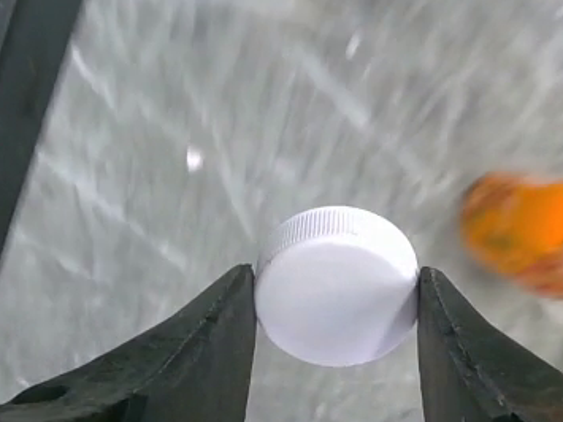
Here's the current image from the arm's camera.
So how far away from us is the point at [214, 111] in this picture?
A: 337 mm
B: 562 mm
A
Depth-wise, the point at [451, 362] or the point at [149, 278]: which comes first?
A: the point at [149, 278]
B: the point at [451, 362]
B
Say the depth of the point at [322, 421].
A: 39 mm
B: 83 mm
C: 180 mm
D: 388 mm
D
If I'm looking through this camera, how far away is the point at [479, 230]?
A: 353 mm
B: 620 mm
A
